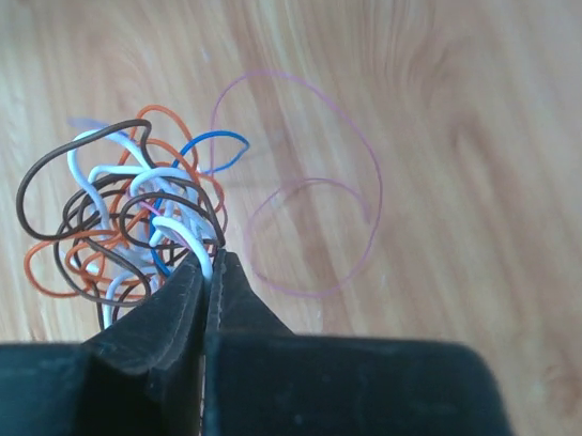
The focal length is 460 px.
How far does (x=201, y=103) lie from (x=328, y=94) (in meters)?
0.08

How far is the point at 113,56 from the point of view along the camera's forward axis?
29.6 centimetres

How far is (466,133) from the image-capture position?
0.832 ft

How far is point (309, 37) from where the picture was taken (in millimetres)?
271

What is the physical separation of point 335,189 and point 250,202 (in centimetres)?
5.0

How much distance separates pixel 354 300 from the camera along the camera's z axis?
0.856 feet

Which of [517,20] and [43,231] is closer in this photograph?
[517,20]

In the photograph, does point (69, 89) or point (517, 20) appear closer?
point (517, 20)

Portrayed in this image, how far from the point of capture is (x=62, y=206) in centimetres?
29.9

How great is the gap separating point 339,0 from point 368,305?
17.4 cm

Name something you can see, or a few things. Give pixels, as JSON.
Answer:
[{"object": "knot", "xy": [123, 223]}]

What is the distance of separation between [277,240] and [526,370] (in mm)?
140

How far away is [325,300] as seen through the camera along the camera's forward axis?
0.26 metres

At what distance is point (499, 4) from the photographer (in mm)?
253

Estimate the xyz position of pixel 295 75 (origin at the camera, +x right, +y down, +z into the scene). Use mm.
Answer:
(2, -84, 272)

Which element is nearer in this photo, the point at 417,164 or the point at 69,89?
the point at 417,164

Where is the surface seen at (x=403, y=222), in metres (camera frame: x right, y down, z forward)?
(0.059, 0.002, 0.257)

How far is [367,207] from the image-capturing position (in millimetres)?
262
